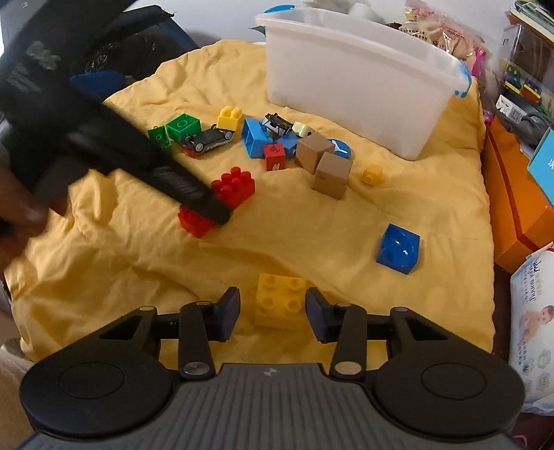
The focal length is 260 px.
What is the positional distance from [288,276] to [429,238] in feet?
0.462

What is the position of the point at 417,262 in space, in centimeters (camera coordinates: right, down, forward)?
(12.3, 2.5, 19.7)

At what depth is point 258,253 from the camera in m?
0.192

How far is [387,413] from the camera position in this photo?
0.038 metres

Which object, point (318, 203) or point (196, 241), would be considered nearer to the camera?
point (196, 241)

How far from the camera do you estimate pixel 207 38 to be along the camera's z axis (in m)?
0.817

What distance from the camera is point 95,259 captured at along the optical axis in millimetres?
173

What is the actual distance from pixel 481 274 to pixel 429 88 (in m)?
0.198

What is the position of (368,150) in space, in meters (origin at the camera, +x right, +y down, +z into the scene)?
(0.112, -0.098, 0.282)

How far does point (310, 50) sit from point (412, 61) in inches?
4.77

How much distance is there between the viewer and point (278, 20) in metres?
0.225

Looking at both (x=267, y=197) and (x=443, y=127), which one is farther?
(x=443, y=127)

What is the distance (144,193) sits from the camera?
22.5 centimetres

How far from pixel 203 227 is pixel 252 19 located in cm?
90.6

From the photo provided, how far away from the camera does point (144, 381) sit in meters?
0.044

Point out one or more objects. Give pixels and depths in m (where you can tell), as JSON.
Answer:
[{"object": "black toy car", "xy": [208, 140], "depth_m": 0.256}, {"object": "red brick", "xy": [235, 185], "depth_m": 0.204}, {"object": "orange box", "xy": [512, 194]}, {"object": "wipes pack", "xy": [533, 312]}, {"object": "white bin", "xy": [346, 90], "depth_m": 0.269}, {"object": "yellow four-stud brick", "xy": [279, 301], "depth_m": 0.156}]

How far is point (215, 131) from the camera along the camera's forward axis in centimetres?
26.8

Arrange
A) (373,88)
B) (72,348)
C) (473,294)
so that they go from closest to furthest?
(72,348) < (473,294) < (373,88)
